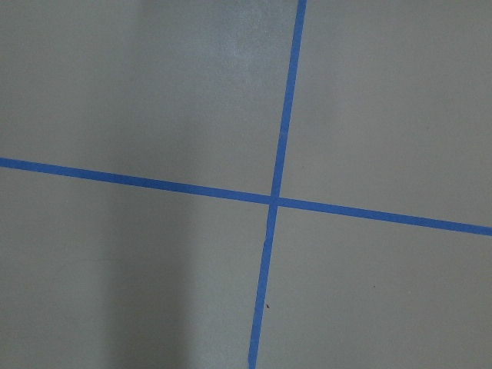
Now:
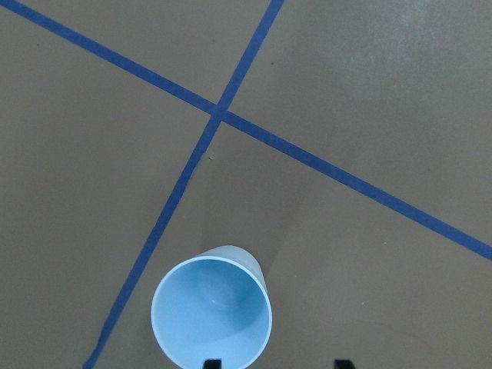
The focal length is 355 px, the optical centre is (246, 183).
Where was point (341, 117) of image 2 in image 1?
[6, 124]
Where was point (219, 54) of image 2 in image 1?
out of view
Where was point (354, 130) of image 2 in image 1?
[18, 130]
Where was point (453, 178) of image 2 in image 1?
[97, 140]
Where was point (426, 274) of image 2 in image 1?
[103, 212]
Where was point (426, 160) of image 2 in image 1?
[75, 134]
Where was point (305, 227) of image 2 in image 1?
[6, 210]
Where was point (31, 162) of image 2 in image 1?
out of view
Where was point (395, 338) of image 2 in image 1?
[99, 266]
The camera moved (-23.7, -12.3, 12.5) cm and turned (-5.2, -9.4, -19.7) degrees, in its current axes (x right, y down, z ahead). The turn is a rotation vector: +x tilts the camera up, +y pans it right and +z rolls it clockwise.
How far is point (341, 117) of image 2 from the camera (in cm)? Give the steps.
In image 1: (6, 124)
Lens distortion: small
With the camera's turn undone = (6, 124) rotated by (5.2, 9.4, 19.7) degrees = (113, 33)
Parallax in x = 113 - 341 = -228 px
Pixels from centre = 113 - 246 = -133 px
Depth = (focal length * move right - pixels from centre * move ahead) / parallax = (355 * (-23.7) - (-133) * 12.5) / (-228) = (-8413.5 - (-1662.5)) / (-228) = -6751 / (-228) = 29.6 cm
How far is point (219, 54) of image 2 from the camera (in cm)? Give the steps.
In image 1: out of view, so can't triangulate
Depth: about 30.2 cm
